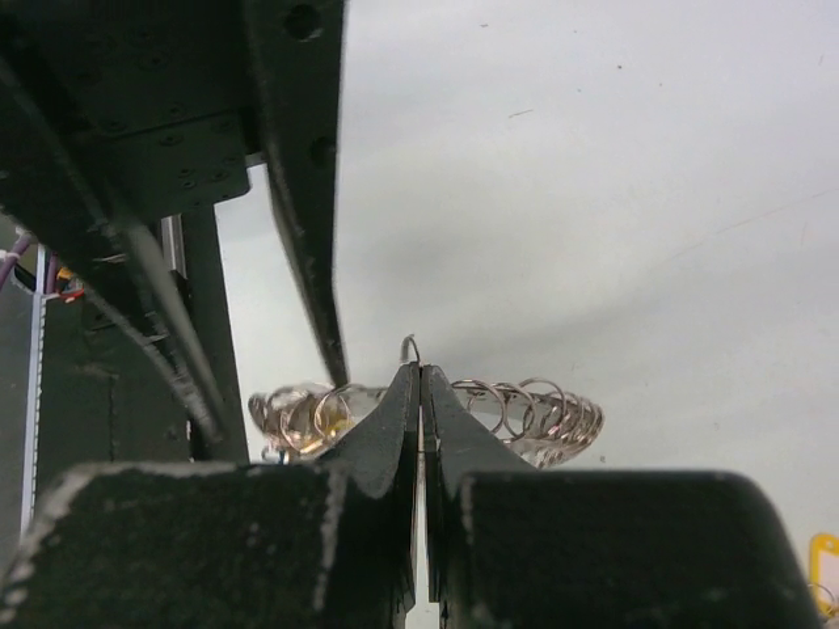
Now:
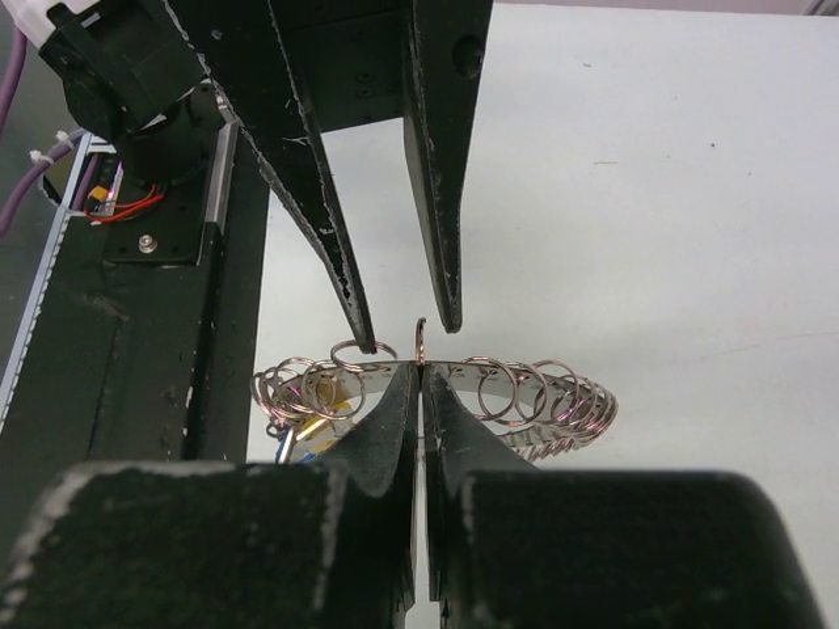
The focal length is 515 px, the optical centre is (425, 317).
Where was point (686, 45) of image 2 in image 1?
out of view
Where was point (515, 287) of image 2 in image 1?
[460, 253]
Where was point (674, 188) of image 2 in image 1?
[591, 118]
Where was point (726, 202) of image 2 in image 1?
[644, 118]
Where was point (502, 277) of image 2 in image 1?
[445, 247]
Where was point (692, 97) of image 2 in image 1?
[591, 27]
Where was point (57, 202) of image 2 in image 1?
[32, 290]
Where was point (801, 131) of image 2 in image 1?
[703, 29]
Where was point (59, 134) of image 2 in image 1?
[17, 229]
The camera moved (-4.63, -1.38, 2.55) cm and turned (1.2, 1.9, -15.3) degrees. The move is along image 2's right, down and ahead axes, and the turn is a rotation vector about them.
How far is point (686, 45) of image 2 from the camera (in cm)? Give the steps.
Match in image 1: out of view, so can't triangulate
Depth ≈ 57.5 cm
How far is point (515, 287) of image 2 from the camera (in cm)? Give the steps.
Match in image 1: (460, 253)
Lens distortion: small
Corrected for the turn = (460, 253) rotated by (-1.2, -1.9, 15.3) degrees = (457, 273)
Shift in x = 457 - 515 = -58 px
Pixels from centre = 457 - 425 = 32 px
Depth = (focal length × move right - pixels from centre × move ahead) / shift = (515 × (-4.63) - 32 × 2.55) / (-58) = (-2384.45 - 81.6) / (-58) = -2466.05 / (-58) = 42.5 cm
